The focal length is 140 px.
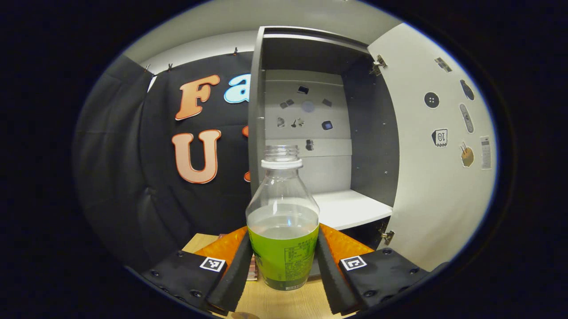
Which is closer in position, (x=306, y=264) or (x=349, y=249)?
(x=349, y=249)

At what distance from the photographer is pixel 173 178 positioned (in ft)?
2.109

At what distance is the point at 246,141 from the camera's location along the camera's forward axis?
0.670 metres

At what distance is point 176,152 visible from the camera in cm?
63.6

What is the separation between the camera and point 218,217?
2.234 ft

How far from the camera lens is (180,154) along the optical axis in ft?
2.096

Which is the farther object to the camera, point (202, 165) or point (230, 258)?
point (202, 165)

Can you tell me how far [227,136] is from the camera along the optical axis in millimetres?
663

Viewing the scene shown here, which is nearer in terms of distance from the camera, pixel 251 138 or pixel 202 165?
pixel 251 138

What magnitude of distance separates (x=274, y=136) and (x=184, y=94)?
696 millimetres

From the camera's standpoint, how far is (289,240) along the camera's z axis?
88 mm

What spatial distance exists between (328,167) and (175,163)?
80.4 cm

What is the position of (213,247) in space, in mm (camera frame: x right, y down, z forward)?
(-55, 78, 82)

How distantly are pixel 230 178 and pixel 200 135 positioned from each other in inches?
12.12

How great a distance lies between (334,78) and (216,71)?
2.368 ft

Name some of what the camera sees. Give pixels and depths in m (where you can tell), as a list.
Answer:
- clear bottle (283, 222)
- open door (435, 155)
- wooden table (284, 303)
- open grey cabinet (306, 169): 0.541 m

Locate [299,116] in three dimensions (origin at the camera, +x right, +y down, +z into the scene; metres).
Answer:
(0.064, -0.201, 0.540)

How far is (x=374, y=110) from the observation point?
1.248ft
